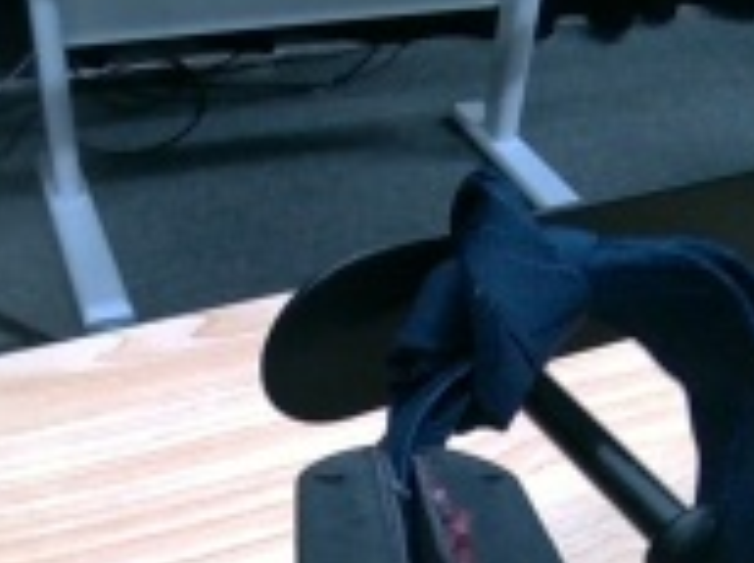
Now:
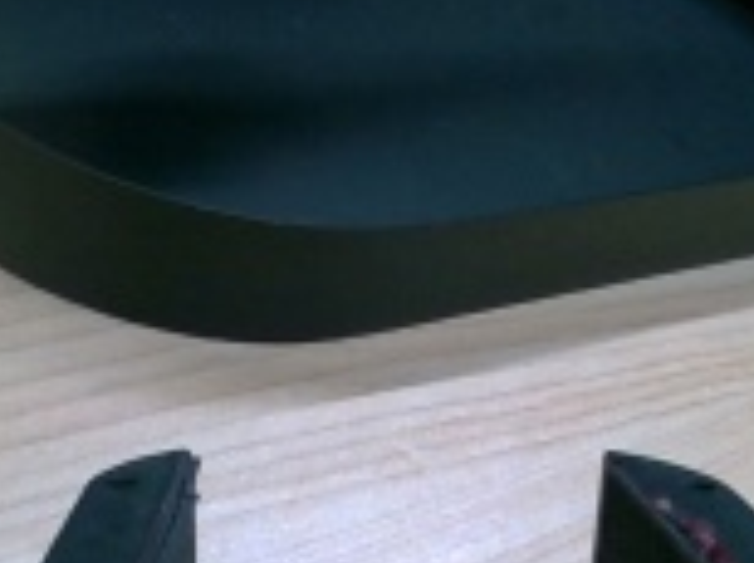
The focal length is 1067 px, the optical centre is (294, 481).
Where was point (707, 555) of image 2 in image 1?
on the gripper
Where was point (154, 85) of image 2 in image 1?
out of view
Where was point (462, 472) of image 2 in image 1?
out of view
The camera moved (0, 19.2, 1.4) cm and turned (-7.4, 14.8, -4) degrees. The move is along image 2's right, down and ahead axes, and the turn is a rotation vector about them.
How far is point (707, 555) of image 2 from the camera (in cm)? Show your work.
In image 1: it moves with the camera, so can't triangulate
Estimated depth ~ 8.2 cm
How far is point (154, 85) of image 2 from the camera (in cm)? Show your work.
In image 1: out of view, so can't triangulate
Estimated depth ~ 24.2 cm
